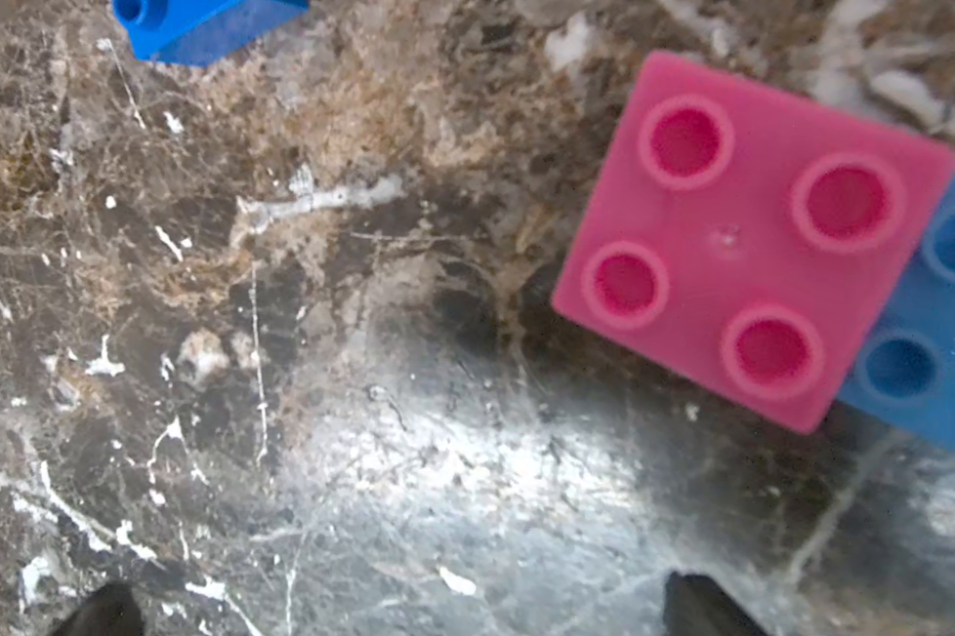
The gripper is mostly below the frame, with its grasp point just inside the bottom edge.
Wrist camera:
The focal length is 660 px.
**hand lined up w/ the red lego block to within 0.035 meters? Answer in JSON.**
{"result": false}

